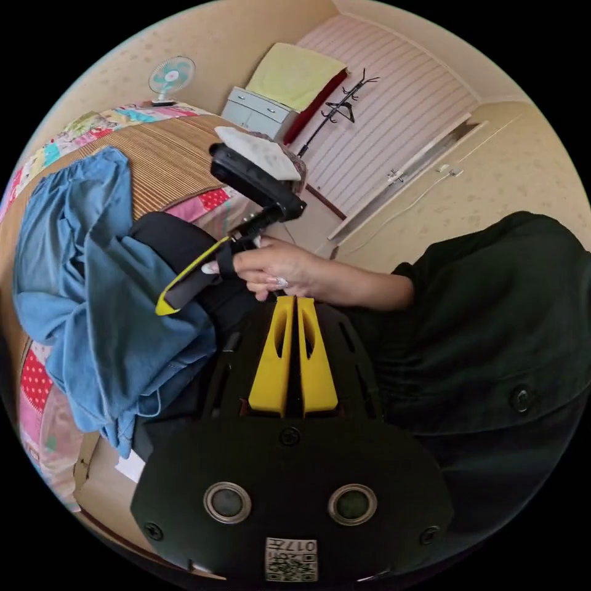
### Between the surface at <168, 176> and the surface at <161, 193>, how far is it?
They're about 117 millimeters apart.

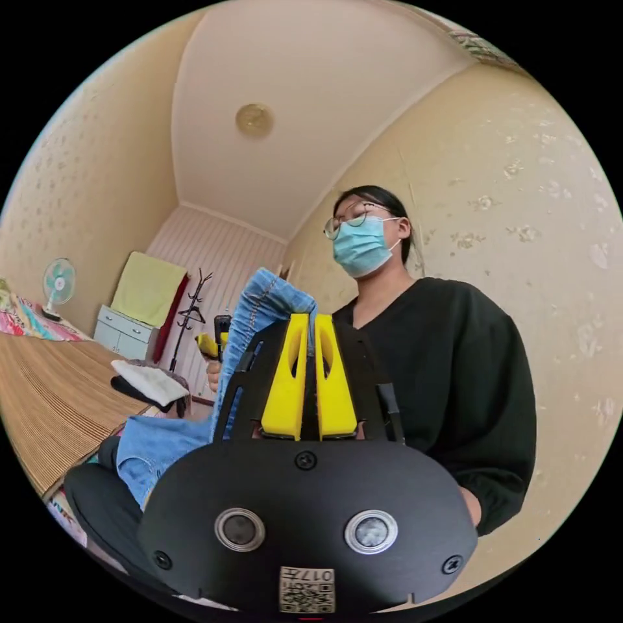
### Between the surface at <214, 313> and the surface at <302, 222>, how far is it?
They're about 2126 millimeters apart.

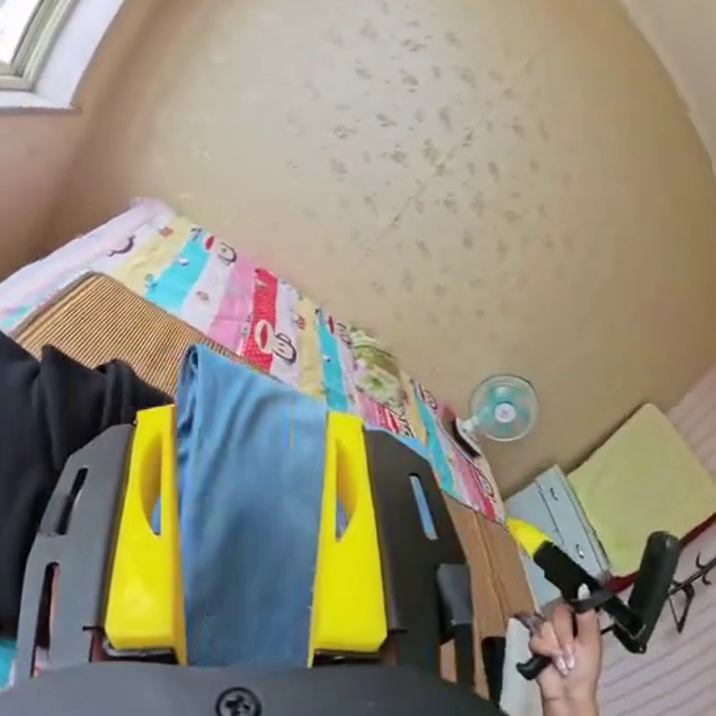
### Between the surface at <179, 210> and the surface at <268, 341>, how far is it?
They're about 800 millimeters apart.

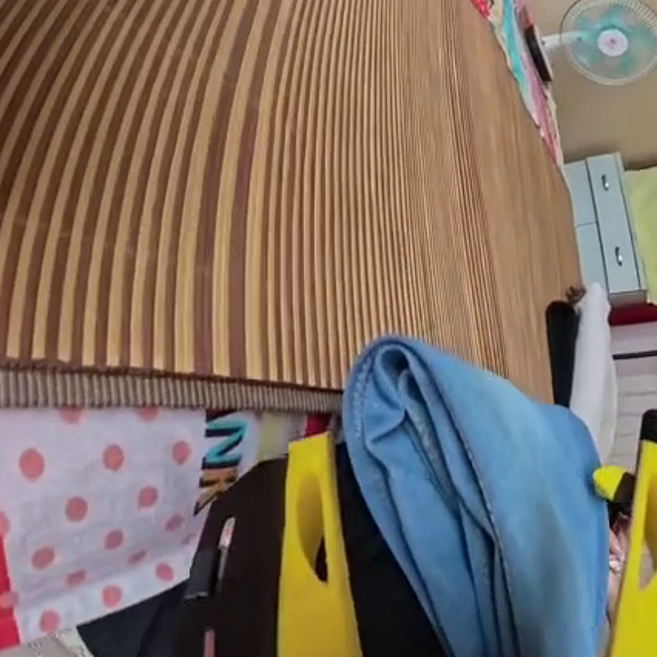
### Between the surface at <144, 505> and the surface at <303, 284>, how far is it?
They're about 140 millimeters apart.

